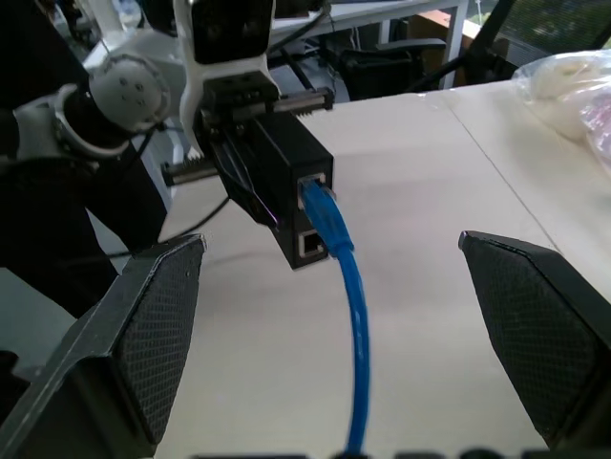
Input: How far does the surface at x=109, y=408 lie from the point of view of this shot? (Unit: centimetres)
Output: 6.1 centimetres
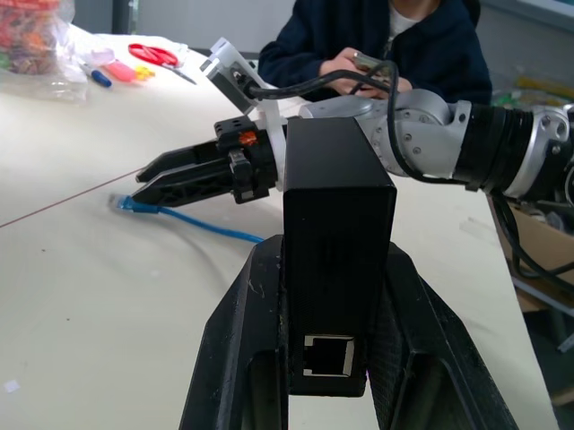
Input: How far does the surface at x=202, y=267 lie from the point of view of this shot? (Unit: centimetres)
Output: 24.2 centimetres
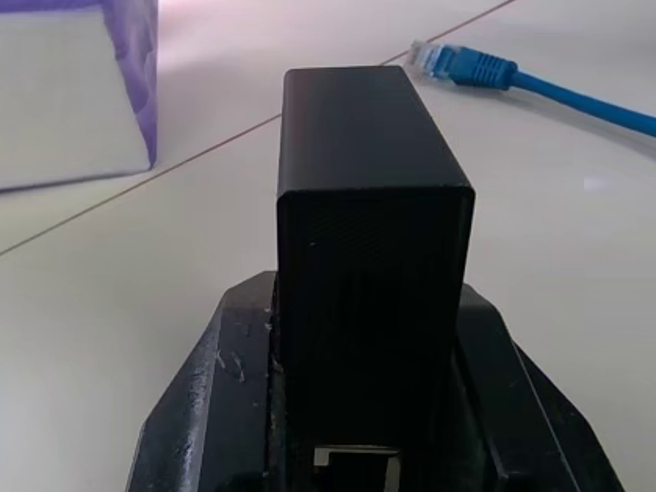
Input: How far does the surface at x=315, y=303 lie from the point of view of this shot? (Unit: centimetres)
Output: 6.7 centimetres
